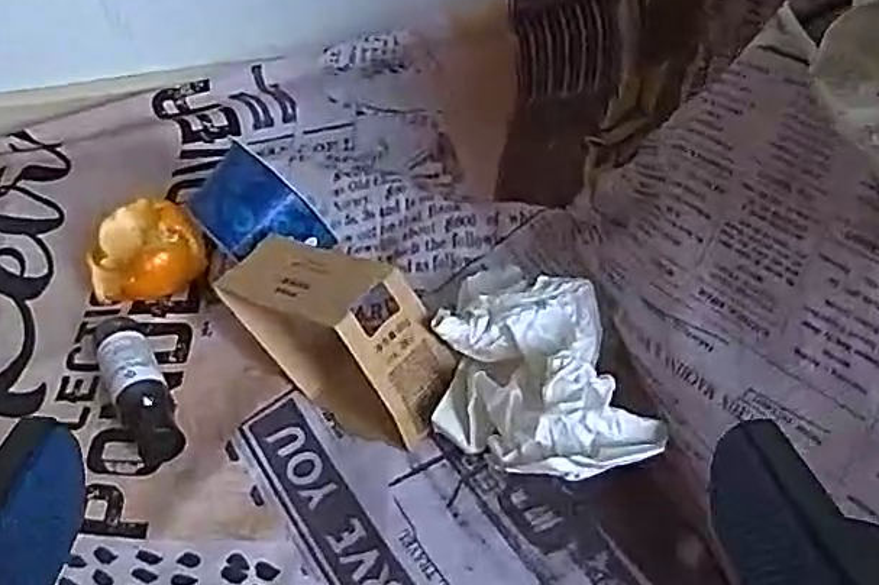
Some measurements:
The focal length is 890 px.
Q1. Is the box at <339, 323> too wide for the jaws at an opening of 5 cm?
A1. yes

Q2. In terms of the image's left and right, which way does the box at <339, 323> go to reach the white tissue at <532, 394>?
A2. right

